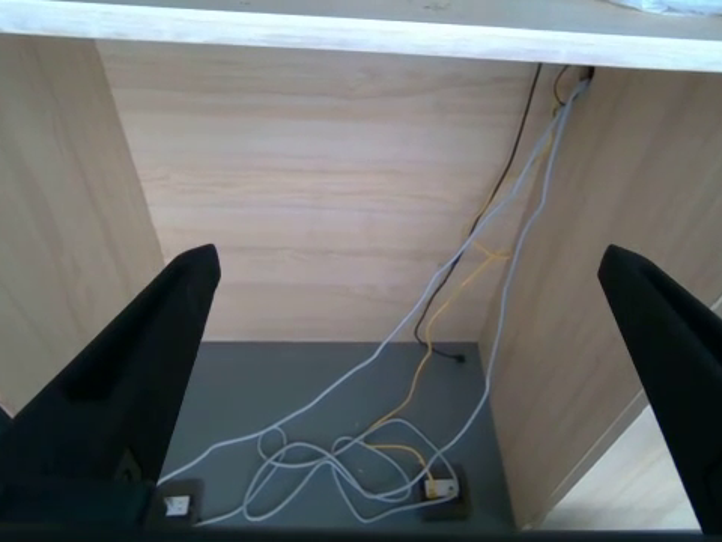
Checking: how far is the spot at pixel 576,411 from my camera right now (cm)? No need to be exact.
Approximately 75cm
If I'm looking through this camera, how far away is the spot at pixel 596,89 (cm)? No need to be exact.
Approximately 72cm
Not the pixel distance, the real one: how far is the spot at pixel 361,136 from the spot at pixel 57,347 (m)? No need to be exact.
Approximately 0.53m
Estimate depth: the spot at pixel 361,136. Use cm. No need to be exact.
Approximately 84cm
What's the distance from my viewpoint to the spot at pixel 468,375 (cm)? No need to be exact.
Approximately 115cm
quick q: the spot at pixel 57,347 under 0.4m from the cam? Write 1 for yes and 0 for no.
0
